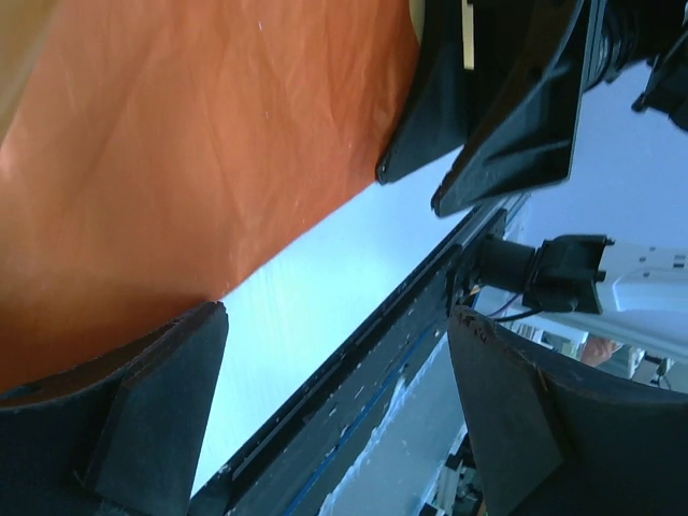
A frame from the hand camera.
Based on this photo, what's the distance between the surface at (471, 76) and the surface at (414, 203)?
roughly 104 millimetres
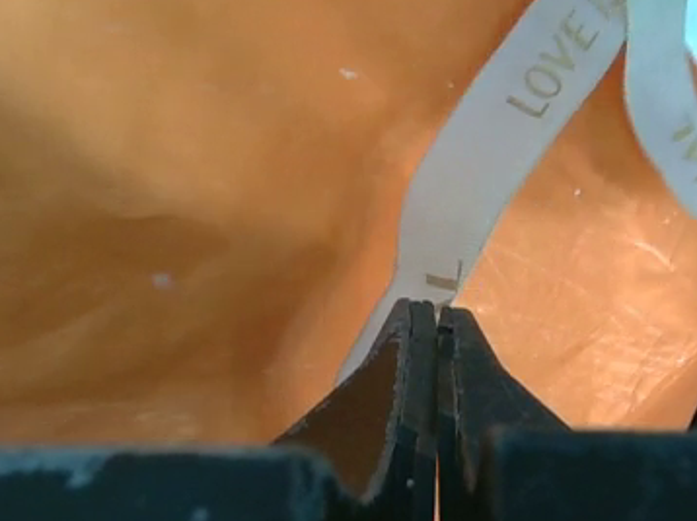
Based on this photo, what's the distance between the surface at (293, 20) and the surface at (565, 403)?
roughly 137 millimetres
